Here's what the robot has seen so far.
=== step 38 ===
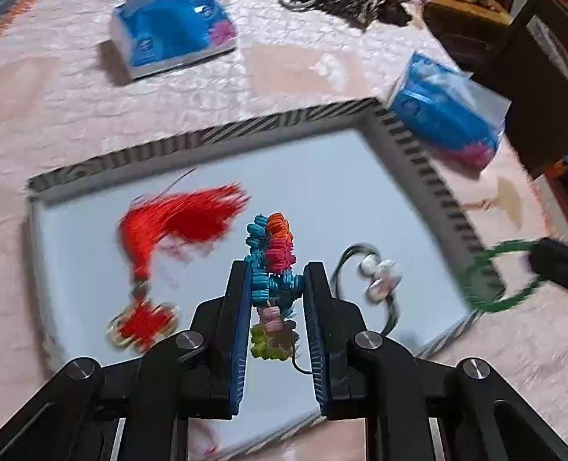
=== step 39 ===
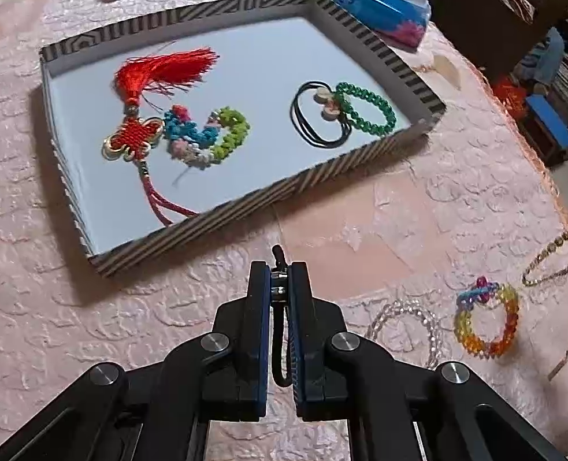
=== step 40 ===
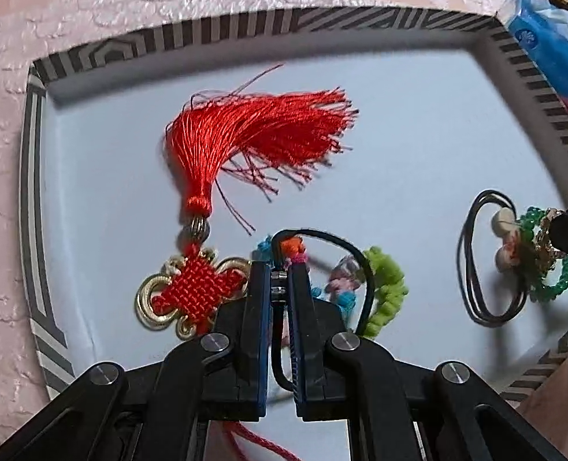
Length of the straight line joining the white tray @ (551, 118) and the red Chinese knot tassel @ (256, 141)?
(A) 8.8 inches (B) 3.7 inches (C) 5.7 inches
A
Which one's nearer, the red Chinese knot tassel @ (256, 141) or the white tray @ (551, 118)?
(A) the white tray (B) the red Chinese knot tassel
B
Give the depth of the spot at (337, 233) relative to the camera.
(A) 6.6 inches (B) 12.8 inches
A
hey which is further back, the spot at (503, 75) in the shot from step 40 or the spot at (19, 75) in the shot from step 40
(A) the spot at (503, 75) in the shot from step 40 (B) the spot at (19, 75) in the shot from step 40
A
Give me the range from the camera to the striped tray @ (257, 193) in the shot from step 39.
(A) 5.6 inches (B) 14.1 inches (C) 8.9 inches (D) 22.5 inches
C
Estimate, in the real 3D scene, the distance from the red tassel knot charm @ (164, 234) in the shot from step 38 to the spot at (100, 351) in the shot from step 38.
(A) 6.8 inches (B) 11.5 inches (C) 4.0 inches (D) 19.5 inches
C
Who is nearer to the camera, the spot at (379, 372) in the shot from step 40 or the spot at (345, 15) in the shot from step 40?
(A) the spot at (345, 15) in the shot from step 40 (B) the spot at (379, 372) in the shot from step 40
B
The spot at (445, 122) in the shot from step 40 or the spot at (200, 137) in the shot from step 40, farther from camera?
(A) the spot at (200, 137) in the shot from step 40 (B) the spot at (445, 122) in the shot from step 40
B
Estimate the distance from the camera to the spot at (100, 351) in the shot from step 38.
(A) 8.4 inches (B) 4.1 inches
A
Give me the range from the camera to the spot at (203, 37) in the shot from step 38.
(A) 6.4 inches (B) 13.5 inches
B
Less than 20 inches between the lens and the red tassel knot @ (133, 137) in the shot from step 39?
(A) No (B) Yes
B
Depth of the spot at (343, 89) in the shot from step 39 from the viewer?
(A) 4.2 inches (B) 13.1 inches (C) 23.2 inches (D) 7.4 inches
B
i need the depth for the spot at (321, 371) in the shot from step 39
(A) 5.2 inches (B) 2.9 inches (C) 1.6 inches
B
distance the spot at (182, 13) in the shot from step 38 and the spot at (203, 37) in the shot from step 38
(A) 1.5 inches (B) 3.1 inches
A
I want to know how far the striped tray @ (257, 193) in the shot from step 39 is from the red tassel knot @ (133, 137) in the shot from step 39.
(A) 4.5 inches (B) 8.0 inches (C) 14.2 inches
A
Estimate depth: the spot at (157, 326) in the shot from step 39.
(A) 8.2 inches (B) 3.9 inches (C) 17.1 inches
A
